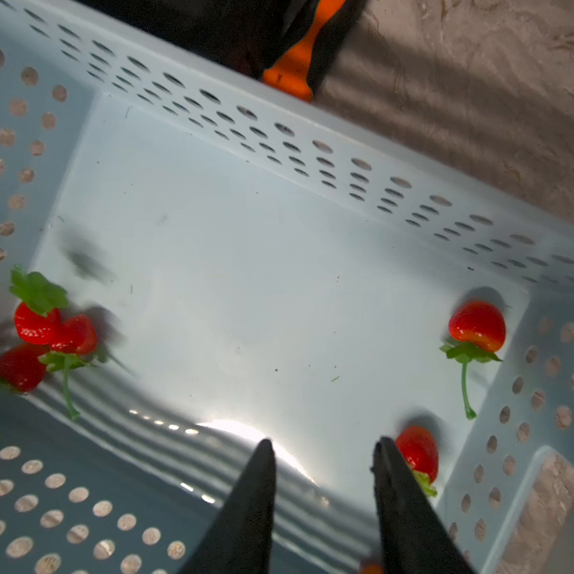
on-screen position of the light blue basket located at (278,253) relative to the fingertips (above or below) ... above
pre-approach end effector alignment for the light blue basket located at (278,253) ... left 0.031 m / up 0.012 m
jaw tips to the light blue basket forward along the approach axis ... 0.110 m
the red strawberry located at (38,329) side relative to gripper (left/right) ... left
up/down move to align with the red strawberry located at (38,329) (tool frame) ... down 0.023 m
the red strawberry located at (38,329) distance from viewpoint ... 0.186 m
